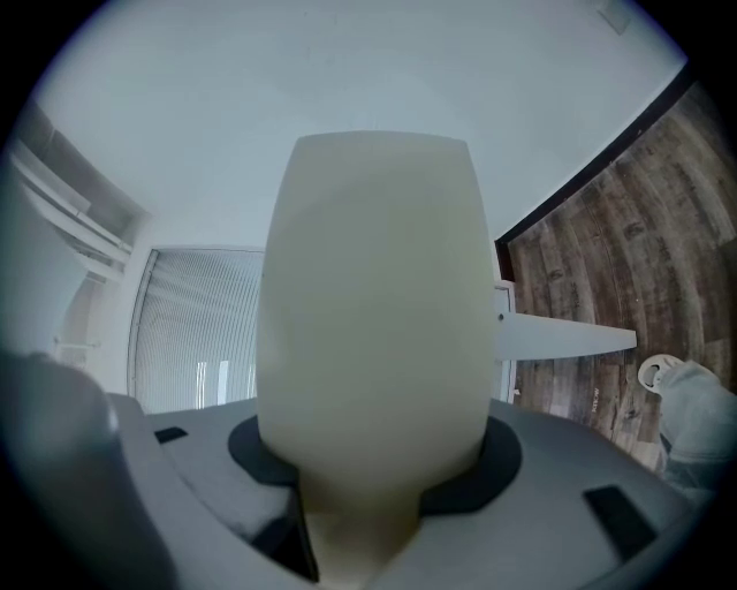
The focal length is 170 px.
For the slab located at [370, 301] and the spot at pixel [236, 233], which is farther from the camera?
the spot at pixel [236, 233]
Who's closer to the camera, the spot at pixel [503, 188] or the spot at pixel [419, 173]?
the spot at pixel [419, 173]
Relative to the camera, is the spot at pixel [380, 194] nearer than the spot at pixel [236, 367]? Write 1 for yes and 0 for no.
1
